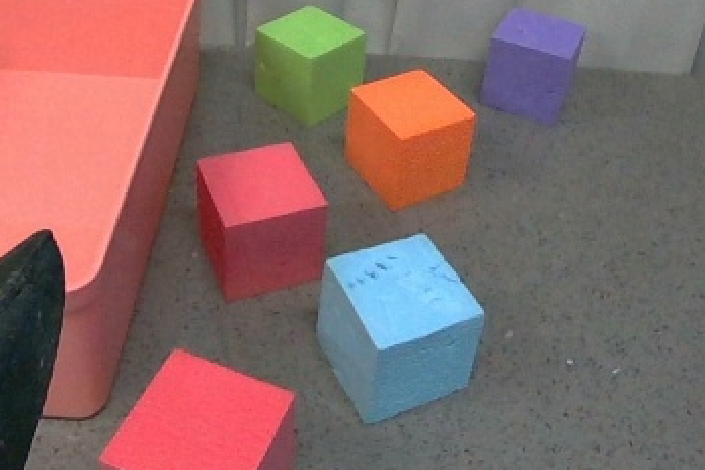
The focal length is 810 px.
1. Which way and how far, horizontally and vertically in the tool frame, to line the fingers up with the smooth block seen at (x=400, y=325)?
27 millimetres to the right, then 207 millimetres down
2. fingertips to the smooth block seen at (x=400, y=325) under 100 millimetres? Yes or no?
no
